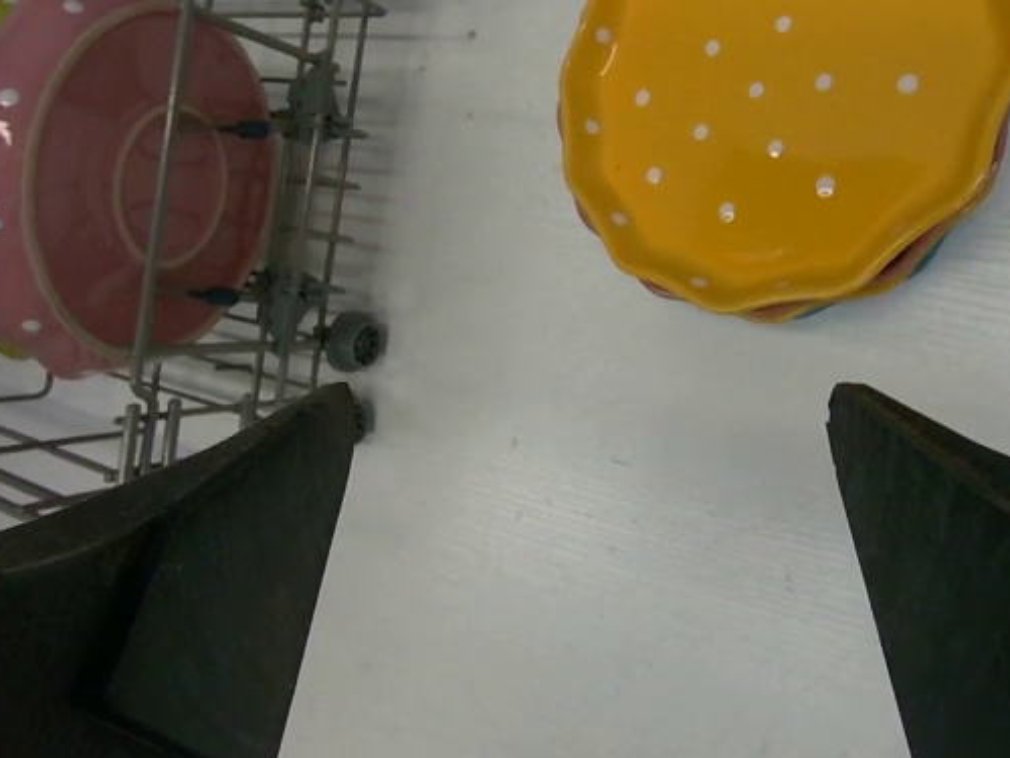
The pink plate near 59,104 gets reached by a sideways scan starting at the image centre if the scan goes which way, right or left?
left
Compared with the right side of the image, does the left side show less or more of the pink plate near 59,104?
more
